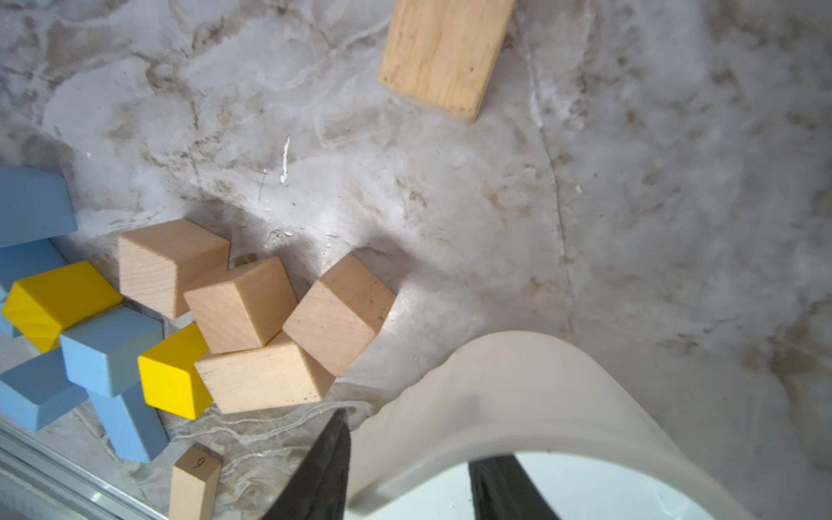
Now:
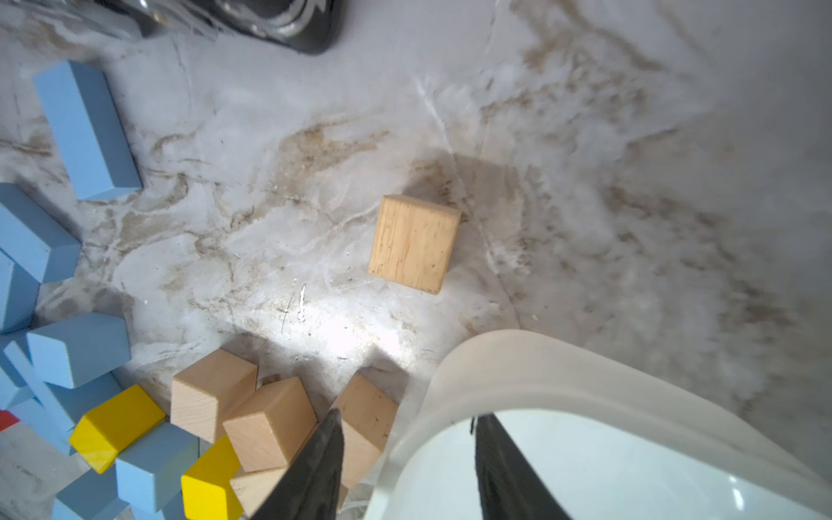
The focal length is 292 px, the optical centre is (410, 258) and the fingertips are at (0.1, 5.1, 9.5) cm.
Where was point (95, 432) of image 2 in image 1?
[32, 303]
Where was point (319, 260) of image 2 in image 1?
[309, 100]
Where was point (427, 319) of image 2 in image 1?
[443, 188]
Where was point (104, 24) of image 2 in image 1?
out of view
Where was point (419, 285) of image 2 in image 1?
[448, 102]
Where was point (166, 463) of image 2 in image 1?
[123, 345]
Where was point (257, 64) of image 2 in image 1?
out of view
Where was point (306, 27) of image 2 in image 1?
out of view
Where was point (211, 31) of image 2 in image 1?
out of view
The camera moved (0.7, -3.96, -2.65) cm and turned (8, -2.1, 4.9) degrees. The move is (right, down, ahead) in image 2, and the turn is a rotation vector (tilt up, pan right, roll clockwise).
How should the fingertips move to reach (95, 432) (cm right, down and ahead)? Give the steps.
Same point in image 1: (32, 303)
Lens distortion: small, but non-square pixels can throw off triangulation
Depth by eye ≈ 17.6 cm
Right of the camera ≈ -19.0 cm
Down from the camera ≈ 9.8 cm
From the fingertips = (right, down, depth) - fingertips = (-19.0, 9.8, 17.6) - (0.1, 5.1, 9.5) = (-19.1, 4.7, 8.1) cm
Would the fingertips close on that exact spot? no
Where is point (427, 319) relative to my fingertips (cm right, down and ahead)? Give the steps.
Same point in image 1: (443, 188)
Lens distortion: small, but non-square pixels can throw off triangulation
Depth by eye ≈ 14.6 cm
Right of the camera ≈ 0.9 cm
Down from the camera ≈ 2.8 cm
From the fingertips = (right, down, depth) - fingertips = (0.9, 2.8, 14.6) - (0.1, 5.1, 9.5) = (0.8, -2.3, 5.1) cm
Would the fingertips close on that exact spot? no
